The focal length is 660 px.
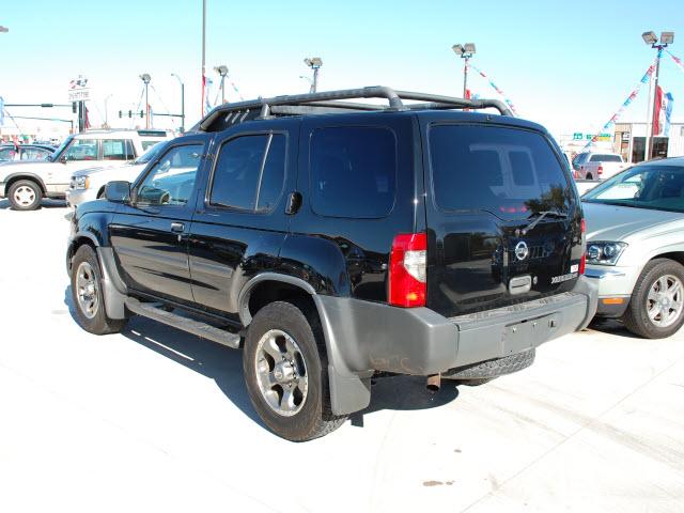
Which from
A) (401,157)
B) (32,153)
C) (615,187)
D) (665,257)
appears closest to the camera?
(401,157)

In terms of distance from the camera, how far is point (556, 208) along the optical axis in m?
4.20

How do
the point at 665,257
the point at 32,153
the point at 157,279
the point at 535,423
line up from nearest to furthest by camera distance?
the point at 535,423 < the point at 157,279 < the point at 665,257 < the point at 32,153

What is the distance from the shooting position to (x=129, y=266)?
18.0 feet

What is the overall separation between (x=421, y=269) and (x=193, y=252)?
6.23ft

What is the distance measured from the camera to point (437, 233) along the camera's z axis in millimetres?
3389

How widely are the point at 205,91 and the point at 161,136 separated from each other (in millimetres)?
11337

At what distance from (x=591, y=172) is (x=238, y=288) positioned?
26.3m

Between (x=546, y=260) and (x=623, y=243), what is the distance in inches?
81.2

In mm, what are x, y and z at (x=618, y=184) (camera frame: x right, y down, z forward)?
(3049, -796, 7297)

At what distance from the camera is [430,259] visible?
3.36 metres

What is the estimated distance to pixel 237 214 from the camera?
428 centimetres

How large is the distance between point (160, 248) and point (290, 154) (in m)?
1.54

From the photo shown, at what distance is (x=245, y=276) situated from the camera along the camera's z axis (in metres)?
4.10

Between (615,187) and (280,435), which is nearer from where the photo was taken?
(280,435)

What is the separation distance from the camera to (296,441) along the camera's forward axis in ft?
12.8

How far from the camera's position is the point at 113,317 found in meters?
5.76

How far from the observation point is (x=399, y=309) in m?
3.33

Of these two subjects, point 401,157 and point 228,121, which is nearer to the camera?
point 401,157

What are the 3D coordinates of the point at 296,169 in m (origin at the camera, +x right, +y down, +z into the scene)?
(-0.27, -0.52, 3.95)

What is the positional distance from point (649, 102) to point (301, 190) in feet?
78.5

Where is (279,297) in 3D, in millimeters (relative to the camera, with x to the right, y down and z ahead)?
(-385, 254, 4074)

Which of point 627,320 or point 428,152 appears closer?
point 428,152
